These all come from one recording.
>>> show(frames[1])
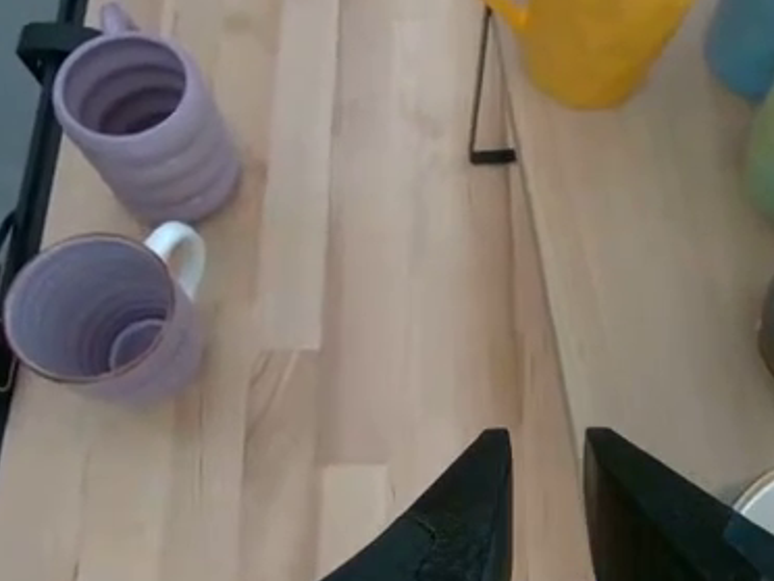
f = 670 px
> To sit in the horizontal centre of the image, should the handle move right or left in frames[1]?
right
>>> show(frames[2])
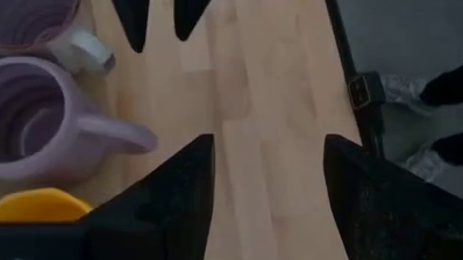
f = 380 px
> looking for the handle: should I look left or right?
left
